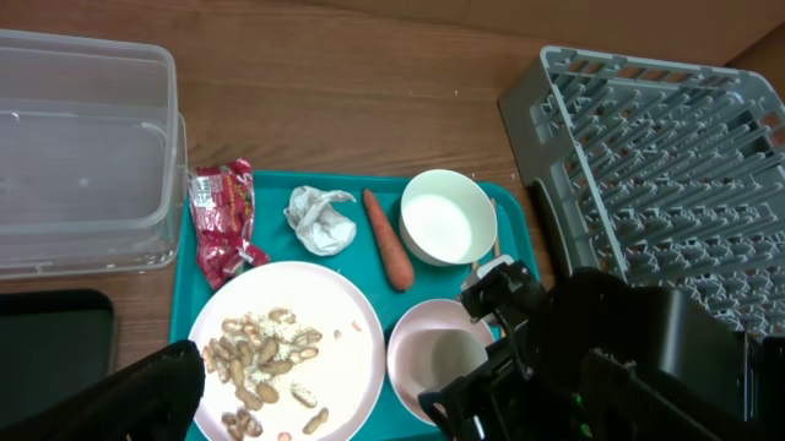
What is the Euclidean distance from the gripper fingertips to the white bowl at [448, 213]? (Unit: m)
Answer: roughly 0.395 metres
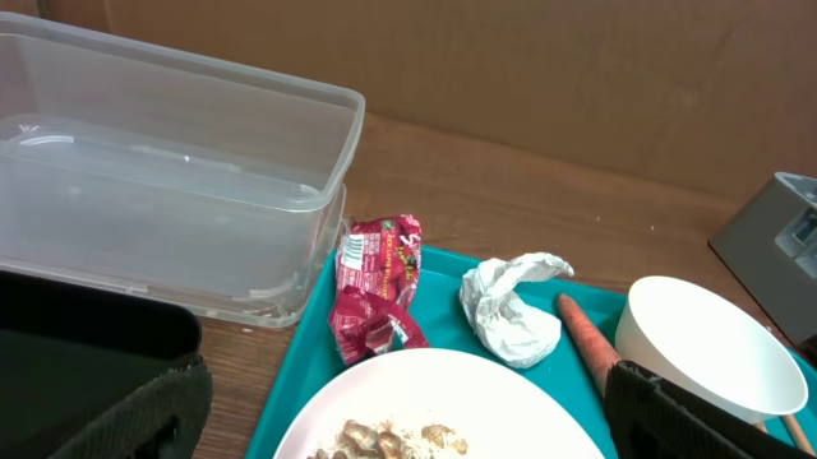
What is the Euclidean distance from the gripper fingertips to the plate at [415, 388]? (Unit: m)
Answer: roughly 0.165 metres
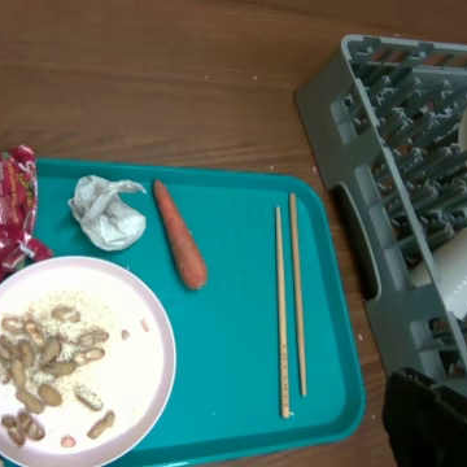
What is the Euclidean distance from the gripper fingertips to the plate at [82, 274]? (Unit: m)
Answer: roughly 0.328 metres
